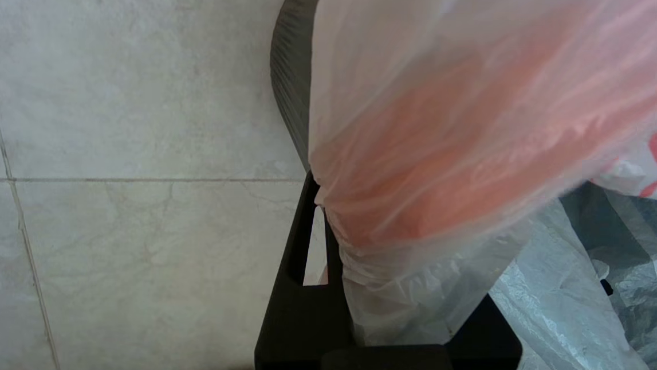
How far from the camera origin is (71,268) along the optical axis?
0.333 meters

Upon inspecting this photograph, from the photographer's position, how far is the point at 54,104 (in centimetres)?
27.0

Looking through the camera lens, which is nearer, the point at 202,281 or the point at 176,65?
the point at 176,65

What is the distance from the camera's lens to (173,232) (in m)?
0.348

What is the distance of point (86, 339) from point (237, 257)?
17.5 cm

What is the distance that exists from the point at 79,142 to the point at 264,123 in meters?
0.147

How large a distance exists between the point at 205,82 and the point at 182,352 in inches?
12.30

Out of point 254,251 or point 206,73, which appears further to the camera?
point 254,251

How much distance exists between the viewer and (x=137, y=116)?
29.2 centimetres

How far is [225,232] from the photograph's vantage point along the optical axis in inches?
14.48

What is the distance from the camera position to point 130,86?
28.0cm

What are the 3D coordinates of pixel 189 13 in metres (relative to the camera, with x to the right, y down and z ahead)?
(-0.102, -0.126, 0.270)

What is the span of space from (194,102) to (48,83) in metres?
0.100

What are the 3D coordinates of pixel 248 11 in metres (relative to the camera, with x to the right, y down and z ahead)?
(-0.061, -0.133, 0.282)

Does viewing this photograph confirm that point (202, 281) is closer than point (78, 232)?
No

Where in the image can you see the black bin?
[288,74]

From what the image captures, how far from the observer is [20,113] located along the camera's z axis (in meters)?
0.266

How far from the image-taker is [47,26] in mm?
248
